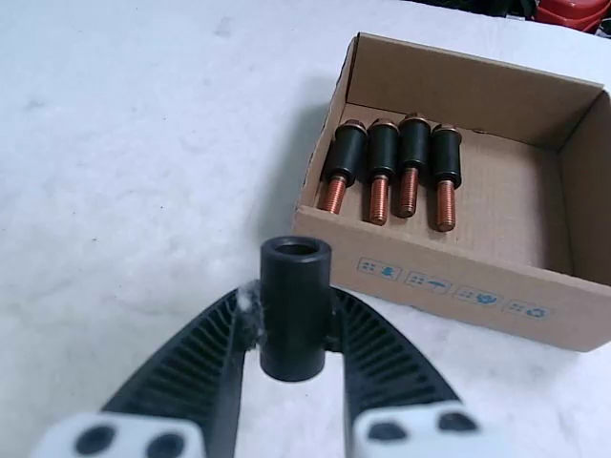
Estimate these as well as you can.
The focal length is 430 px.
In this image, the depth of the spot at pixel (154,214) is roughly 22.8cm.
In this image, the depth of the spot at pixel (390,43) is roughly 24.5cm.
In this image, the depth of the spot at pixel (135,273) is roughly 20.9cm.
